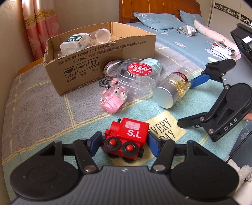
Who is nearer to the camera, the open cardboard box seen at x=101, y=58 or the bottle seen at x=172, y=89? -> the bottle
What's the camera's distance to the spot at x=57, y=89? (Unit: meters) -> 0.198 meters
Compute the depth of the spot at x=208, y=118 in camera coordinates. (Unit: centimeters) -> 11.8 centimeters
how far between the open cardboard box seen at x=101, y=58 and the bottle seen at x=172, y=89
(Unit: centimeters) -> 14.2 centimeters
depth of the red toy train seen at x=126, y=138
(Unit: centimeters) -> 13.1 centimeters
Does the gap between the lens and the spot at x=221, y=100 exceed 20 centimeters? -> no
